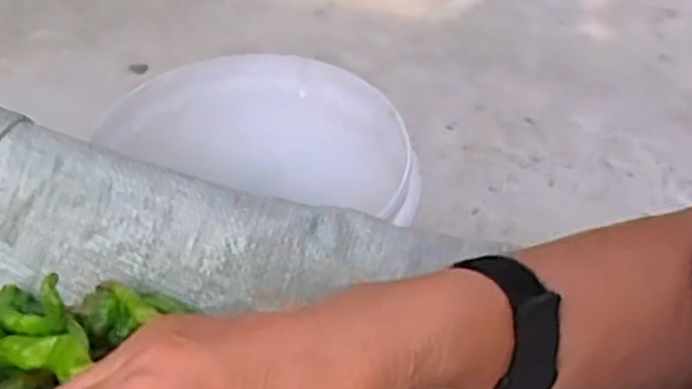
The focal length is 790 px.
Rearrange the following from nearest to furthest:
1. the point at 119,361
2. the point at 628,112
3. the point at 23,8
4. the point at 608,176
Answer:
the point at 119,361 < the point at 608,176 < the point at 628,112 < the point at 23,8

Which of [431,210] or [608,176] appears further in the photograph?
[608,176]

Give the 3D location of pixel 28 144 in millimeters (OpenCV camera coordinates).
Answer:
(-191, -31, 459)

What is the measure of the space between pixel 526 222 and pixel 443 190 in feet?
0.460

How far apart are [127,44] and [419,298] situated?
1307 millimetres

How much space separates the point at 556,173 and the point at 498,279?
3.592ft

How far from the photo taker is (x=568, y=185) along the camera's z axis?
1377mm

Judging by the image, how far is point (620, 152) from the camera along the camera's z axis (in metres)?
1.458

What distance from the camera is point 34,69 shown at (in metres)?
1.366

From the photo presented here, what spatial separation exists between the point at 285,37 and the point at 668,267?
1.257 m

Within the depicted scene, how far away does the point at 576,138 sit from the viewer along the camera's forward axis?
4.762ft

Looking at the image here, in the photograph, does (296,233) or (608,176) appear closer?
(296,233)

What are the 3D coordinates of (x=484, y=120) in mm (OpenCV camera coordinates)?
(243, -131, 1463)

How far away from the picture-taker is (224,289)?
0.469 metres

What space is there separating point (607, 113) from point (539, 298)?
129.3 cm

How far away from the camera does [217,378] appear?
252mm

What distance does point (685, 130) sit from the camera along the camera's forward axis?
5.055 feet

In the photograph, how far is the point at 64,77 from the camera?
143.7 centimetres

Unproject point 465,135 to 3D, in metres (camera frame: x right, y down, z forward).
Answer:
(0.205, -0.101, 1.424)

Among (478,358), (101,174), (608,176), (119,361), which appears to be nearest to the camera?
(119,361)

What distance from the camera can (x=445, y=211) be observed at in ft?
4.220

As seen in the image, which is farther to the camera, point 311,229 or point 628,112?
point 628,112

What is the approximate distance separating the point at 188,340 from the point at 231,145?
1.509 feet
